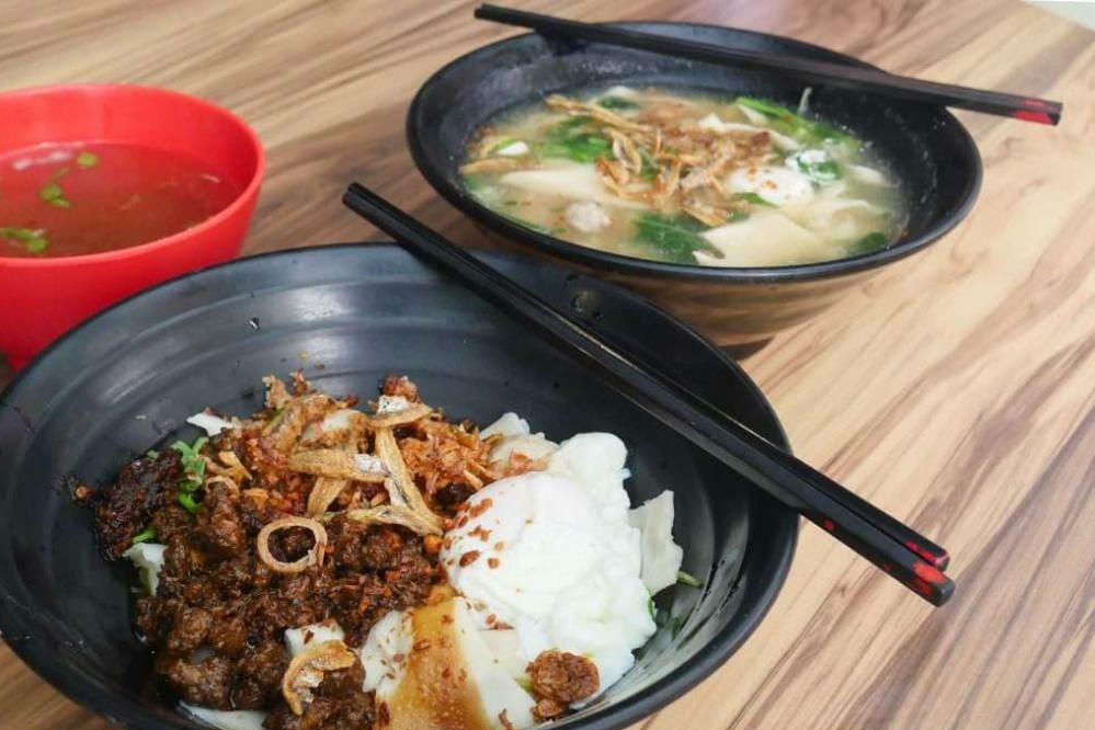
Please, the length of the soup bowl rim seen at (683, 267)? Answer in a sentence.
The true length of the soup bowl rim seen at (683, 267), not its pixel size, is 6.7in.
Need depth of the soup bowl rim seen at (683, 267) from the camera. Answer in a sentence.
The image puts the soup bowl rim seen at (683, 267) at a depth of 17.1in.
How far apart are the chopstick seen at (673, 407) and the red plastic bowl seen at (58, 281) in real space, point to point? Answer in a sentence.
Between the chopstick seen at (673, 407) and the red plastic bowl seen at (58, 281), the distance is 7.2in.
